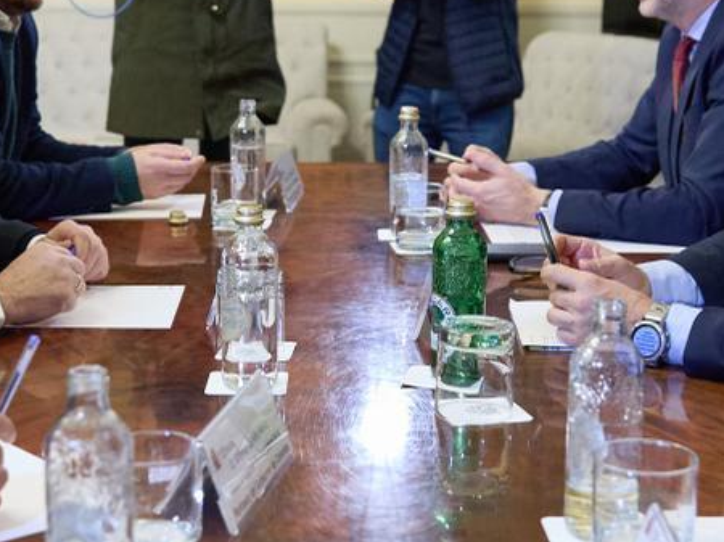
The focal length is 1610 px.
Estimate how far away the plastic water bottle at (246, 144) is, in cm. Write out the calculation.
Edge pixels: (248, 97), (248, 202)
Actual span ≈ 20.2 cm
Span in pixels = 202 − 97 = 105 px
Depth = focal length × actual span ÷ span in pixels = 1610 × 20.2 ÷ 105 = 309.7 cm
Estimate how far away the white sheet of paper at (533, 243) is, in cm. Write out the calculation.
Edge pixels: (486, 235), (686, 248)
Actual span ≈ 33.9 cm
Span in pixels = √((686 − 486)² + (248 − 235)²) = 200 px
Depth = focal length × actual span ÷ span in pixels = 1610 × 33.9 ÷ 200 = 272.9 cm
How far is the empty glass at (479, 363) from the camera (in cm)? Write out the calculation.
Edge pixels: (474, 314), (474, 425)
Actual span ≈ 12.3 cm
Span in pixels = 425 − 314 = 111 px
Depth = focal length × actual span ÷ span in pixels = 1610 × 12.3 ÷ 111 = 178.4 cm
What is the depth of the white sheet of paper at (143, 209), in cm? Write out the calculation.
Edge pixels: (63, 217), (204, 208)
Actual span ≈ 27.5 cm
Span in pixels = √((204 − 63)² + (217 − 208)²) = 141 px
Depth = focal length × actual span ÷ span in pixels = 1610 × 27.5 ÷ 141 = 314.0 cm
